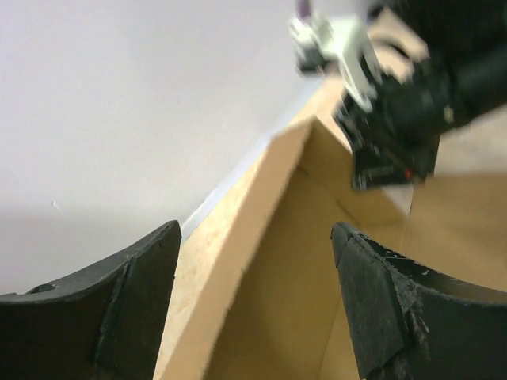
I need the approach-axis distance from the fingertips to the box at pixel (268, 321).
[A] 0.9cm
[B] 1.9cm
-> [B] 1.9cm
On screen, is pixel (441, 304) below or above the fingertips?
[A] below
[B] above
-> [A] below
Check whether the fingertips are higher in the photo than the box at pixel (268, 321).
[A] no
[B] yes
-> [B] yes
